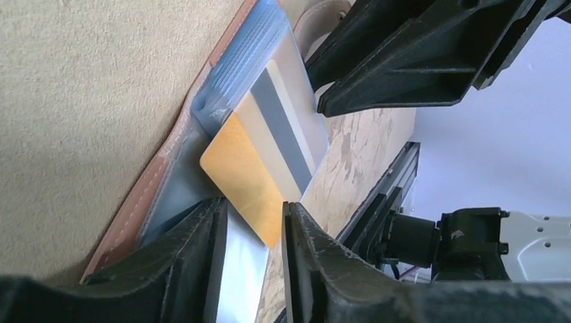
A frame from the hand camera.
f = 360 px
Prompt: Estimate depth: the point at (x=49, y=32).
Response: about 87 millimetres

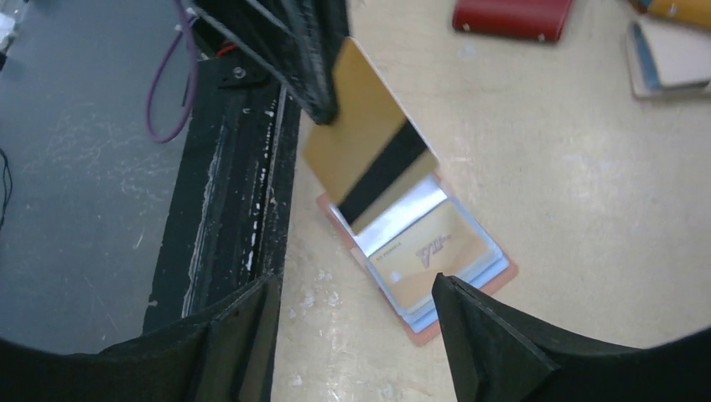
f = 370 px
Prompt: Estimate depth: the point at (x=589, y=95).
Response: about 324 millimetres

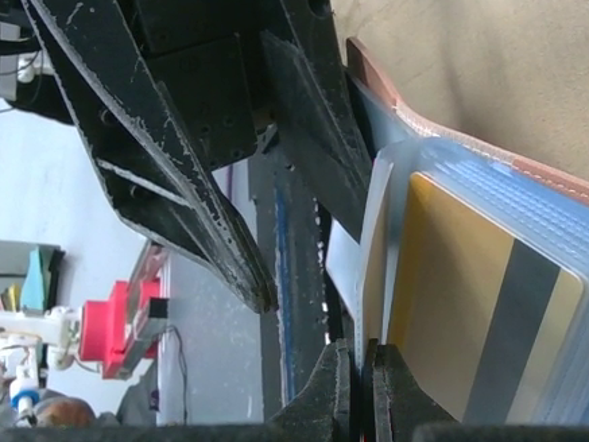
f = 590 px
Prompt: Estimate depth: the point at (x=305, y=112).
Response: about 191 millimetres

